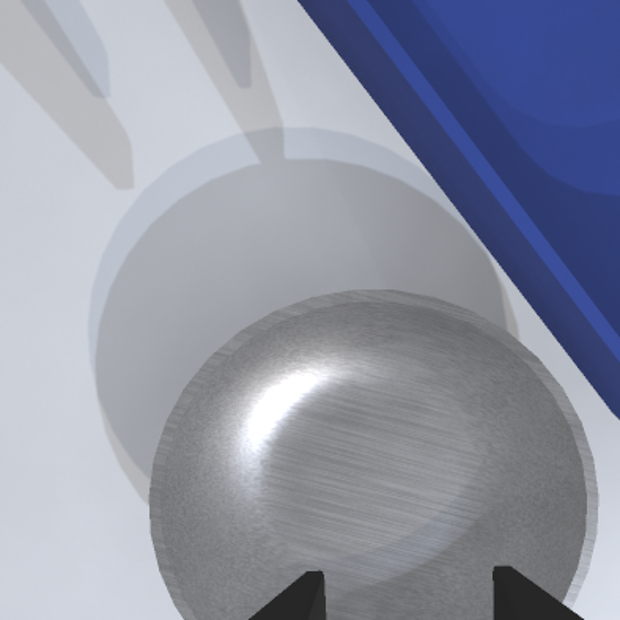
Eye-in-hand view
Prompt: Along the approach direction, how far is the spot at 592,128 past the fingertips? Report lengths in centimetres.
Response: 6.4 cm

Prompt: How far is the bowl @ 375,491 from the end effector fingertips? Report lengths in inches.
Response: 2.6 in

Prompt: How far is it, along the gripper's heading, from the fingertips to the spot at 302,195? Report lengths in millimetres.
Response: 66 mm

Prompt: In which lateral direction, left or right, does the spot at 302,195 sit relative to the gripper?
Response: left

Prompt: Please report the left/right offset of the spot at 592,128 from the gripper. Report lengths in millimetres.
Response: right by 51 mm

